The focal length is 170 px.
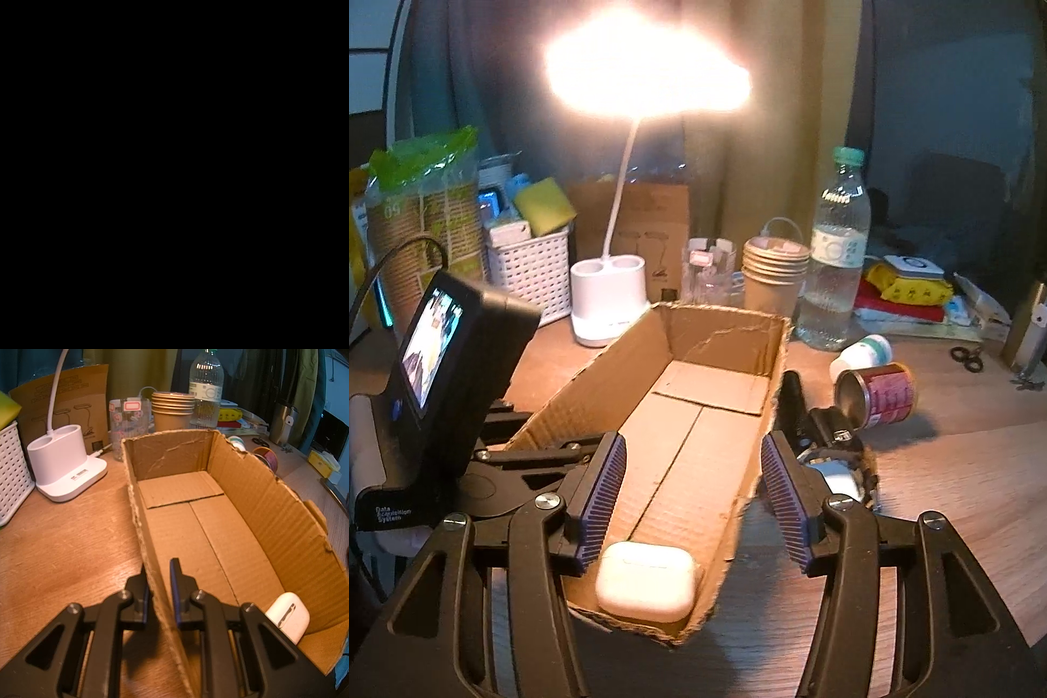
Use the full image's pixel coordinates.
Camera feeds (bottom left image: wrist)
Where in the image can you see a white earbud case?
(289, 617)

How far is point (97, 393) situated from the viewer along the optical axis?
0.18 meters

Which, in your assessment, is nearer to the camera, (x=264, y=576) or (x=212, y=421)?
(x=264, y=576)

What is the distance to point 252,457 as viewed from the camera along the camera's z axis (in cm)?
15.0

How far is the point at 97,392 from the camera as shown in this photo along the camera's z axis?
0.589ft

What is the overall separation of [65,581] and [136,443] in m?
0.17

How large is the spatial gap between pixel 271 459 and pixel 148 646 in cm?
28.9

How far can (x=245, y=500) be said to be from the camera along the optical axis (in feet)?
0.57

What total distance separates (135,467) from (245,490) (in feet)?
0.45

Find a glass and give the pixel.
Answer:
(129, 427)

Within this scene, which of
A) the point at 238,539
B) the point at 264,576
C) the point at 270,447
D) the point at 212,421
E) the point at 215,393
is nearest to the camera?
the point at 264,576

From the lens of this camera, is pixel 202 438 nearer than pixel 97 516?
No

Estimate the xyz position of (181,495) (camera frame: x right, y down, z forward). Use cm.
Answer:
(0.8, -3.5, 20.0)

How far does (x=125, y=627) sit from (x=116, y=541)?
0.317 ft

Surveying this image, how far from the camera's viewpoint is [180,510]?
0.18 meters

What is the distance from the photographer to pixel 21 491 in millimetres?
156

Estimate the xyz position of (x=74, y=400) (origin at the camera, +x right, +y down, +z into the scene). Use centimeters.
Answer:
(-15.0, -19.5, 16.8)

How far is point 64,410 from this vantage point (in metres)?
0.17

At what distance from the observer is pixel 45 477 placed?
0.555ft
